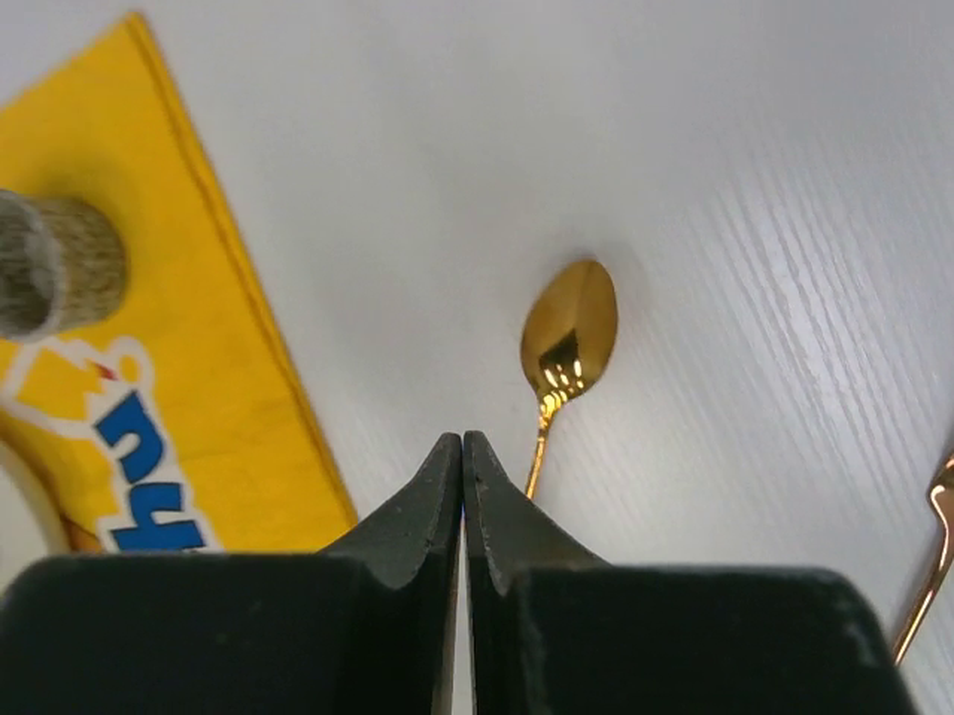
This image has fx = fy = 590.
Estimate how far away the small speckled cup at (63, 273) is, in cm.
28.4
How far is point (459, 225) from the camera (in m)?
0.245
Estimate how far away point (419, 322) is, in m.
0.260
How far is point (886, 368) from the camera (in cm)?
21.2
